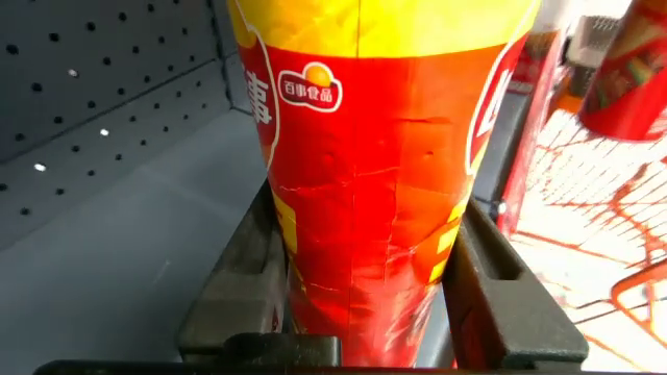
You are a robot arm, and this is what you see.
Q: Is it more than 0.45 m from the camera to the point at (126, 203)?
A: no
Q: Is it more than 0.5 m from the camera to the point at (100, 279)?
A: no
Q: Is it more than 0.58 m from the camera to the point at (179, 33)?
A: no
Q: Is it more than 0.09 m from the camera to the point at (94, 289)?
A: yes
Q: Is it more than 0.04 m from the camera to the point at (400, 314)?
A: yes
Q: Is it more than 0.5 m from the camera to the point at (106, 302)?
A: no
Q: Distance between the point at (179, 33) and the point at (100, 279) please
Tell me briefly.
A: approx 0.209 m
